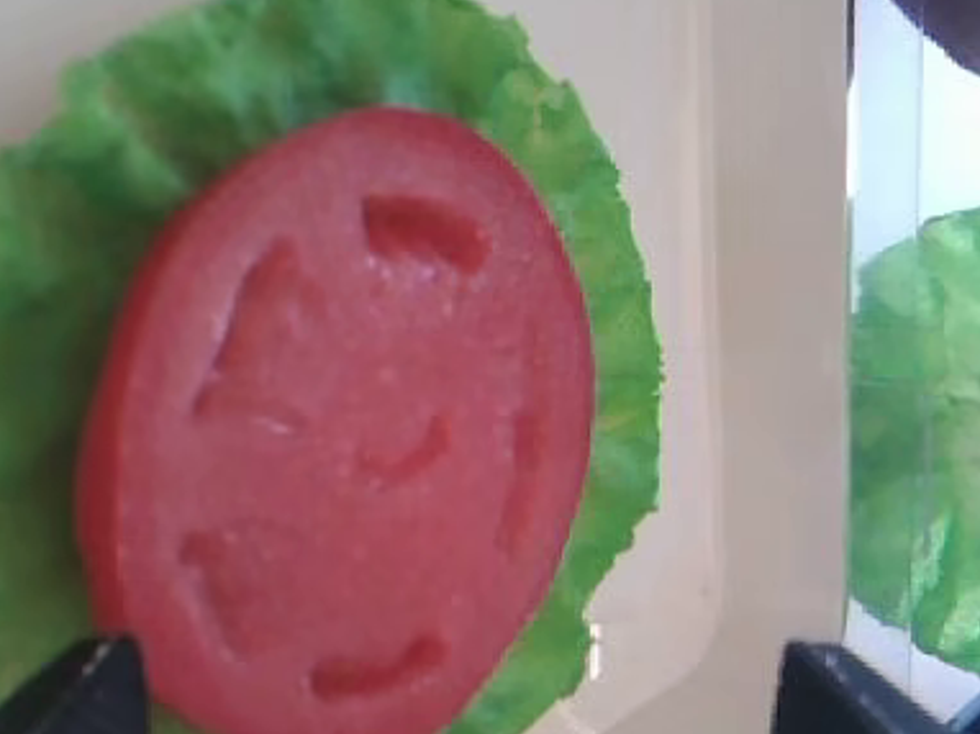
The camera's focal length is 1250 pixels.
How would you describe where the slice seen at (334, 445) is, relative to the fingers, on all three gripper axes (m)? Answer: Seen from the gripper's frame, the fingertips reach the slice seen at (334, 445) by moving 0.015 m to the left, 0.010 m up and 0.037 m forward.
